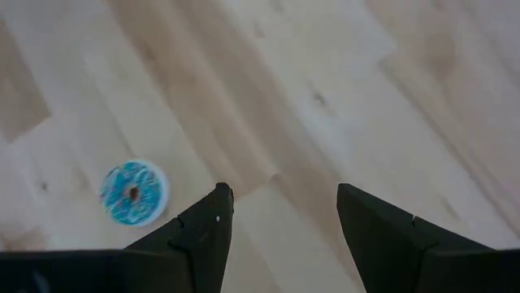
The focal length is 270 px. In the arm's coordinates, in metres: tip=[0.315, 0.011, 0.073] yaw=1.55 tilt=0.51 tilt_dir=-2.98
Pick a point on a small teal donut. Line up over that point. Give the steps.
Small teal donut: at (132, 193)
Going straight down, the gripper lands at: (287, 191)
Gap right in the picture ≈ -0.109 m
Gap up in the picture ≈ -0.001 m
Picture right, in the arm's axes = (cos(yaw), sin(yaw)) = (cos(1.55), sin(1.55)) = (0.021, 1.000)
Picture up, in the arm's axes = (-sin(yaw), cos(yaw)) = (-1.000, 0.021)
Move = gap right * picture right + gap up * picture up = -0.109 * (0.021, 1.000) + (-0.001) * (-1.000, 0.021) = (-0.001, -0.109) m
New position = tip + move = (0.315, 0.011) + (-0.001, -0.109) = (0.314, -0.098) m
Length of the move = sqrt((-0.001)^2 + (-0.109)^2) = 0.109 m
Already lined up (within 0.02 m)? 0.109 >= 0.02, so no
